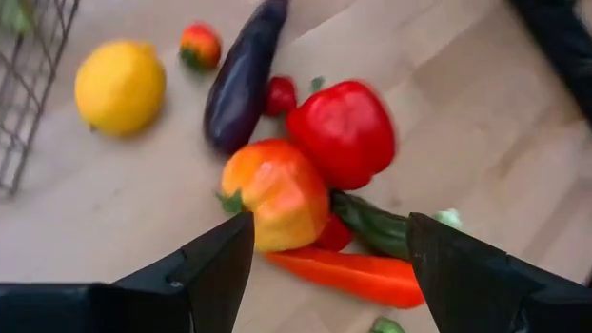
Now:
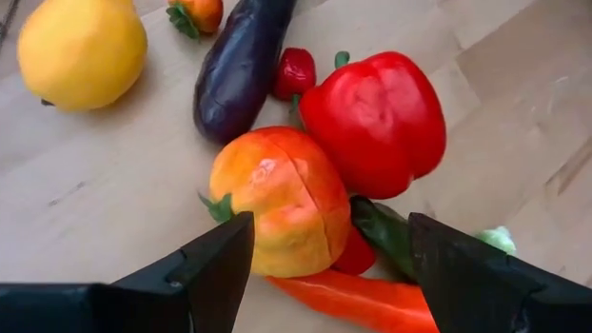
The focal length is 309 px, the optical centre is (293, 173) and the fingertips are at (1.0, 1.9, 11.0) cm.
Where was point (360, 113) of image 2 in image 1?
[331, 127]
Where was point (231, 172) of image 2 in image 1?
[239, 174]
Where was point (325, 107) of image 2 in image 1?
[304, 123]
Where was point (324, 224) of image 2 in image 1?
[309, 209]
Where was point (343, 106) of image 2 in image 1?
[318, 122]
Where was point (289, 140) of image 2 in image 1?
[280, 148]
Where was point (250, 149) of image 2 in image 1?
[252, 157]
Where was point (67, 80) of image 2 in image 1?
[113, 110]
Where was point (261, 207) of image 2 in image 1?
[262, 198]
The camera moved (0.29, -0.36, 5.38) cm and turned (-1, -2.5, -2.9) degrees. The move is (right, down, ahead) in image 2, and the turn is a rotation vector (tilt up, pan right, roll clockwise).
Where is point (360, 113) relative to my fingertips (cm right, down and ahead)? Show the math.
Match in image 1: (331, 127)
Lens distortion: small
Corrected for the turn = (331, 127) rotated by (1, 2.5, 2.9) degrees = (347, 124)
Disparity in x = 347 − 360 = -13 px
Pixels from centre = 347 − 293 = 54 px
Depth = (focal length × move right − pixels from centre × move ahead) / disparity = (309 × 0.29 − 54 × 5.38) / (-13) = (89.61 − 290.52) / (-13) = -200.91 / (-13) = 15.5 cm
Right of the camera = (x − centre x) × depth / focal length = (360 − 293) × 15.5 / 309 = 3.4 cm
Down from the camera = (y − centre y) × depth / focal length = (113 − 173) × 15.5 / 309 = -3.0 cm
Offset = (right, down, depth) − fingertips = (3.4, -3.0, 15.5) − (1.0, 1.9, 11.0) = (2.4, -4.9, 4.5) cm
Would closing now pinch that exact spot? no
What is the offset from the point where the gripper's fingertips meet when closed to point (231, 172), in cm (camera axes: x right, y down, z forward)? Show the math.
Match in image 1: (239, 174)
Lens distortion: small
Corrected for the turn = (239, 174) rotated by (1, 2.5, 2.9) degrees = (253, 166)
Disparity in x = 253 − 231 = 22 px
Pixels from centre = 253 − 293 = -40 px
Depth = (focal length × move right − pixels from centre × move ahead) / disparity = (309 × 0.29 − (-40) × 5.38) / 22 = (89.61 − (-215.2)) / 22 = 304.81 / 22 = 13.9 cm
Right of the camera = (x − centre x) × depth / focal length = (231 − 293) × 13.9 / 309 = -2.8 cm
Down from the camera = (y − centre y) × depth / focal length = (172 − 173) × 13.9 / 309 = 0.0 cm
Offset = (right, down, depth) − fingertips = (-2.8, 0.0, 13.9) − (1.0, 1.9, 11.0) = (-3.8, -1.9, 2.9) cm
Would closing now pinch that exact spot? no
